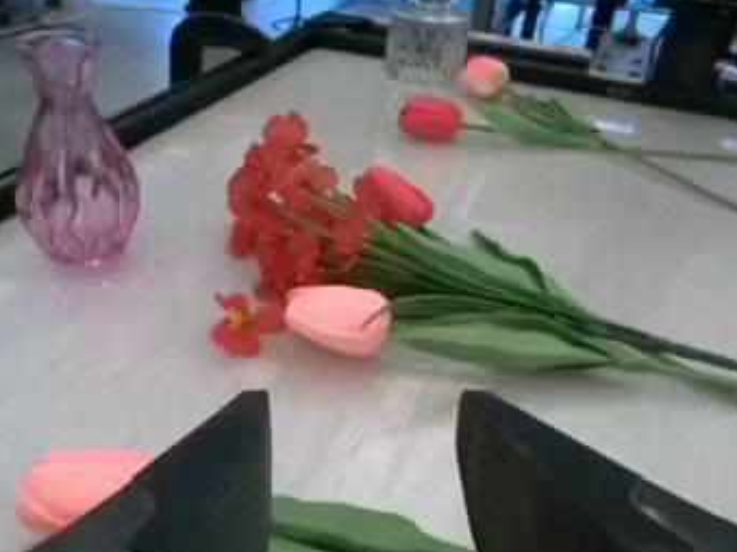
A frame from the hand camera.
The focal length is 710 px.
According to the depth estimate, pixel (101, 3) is 426.7 centimeters from the camera.
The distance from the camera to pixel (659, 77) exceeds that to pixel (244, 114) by 10.1 centimeters.
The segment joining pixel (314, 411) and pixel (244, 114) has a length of 34.9 centimeters.
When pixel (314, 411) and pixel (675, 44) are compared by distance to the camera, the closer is pixel (314, 411).
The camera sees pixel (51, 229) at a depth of 33.2 centimeters.
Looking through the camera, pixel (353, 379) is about 30.7 centimeters away.
